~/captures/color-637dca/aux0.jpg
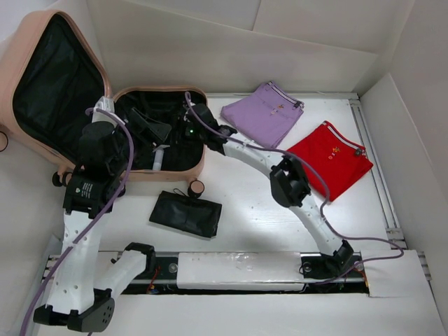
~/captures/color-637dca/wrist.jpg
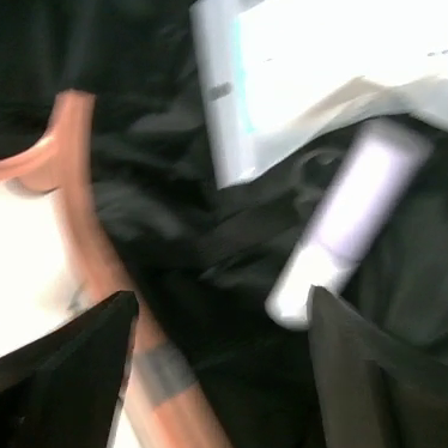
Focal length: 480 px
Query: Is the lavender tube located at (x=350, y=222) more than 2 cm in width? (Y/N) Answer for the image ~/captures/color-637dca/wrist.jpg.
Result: Y
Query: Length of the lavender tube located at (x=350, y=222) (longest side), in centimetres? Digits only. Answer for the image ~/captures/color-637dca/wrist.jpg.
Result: 12.3
